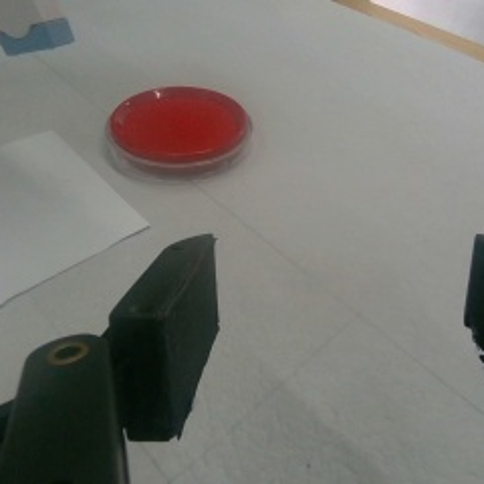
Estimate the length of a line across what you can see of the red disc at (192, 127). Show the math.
True size ≈ 7.4 cm
Opposite edges: (109, 127), (249, 127)
Size in the image = 249 - 109 = 140 px
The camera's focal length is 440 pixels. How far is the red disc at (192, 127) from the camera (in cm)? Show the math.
Depth = focal length × true size / size in the image = 440 × 7.4 / 140 = 23.3 cm
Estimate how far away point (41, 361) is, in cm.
6.2
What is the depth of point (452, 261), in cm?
21.0
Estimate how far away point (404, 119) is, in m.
0.30
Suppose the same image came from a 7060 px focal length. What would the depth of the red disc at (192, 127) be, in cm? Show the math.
Depth = focal length × true size / size in the image = 7060 × 7.4 / 140 = 373.2 cm
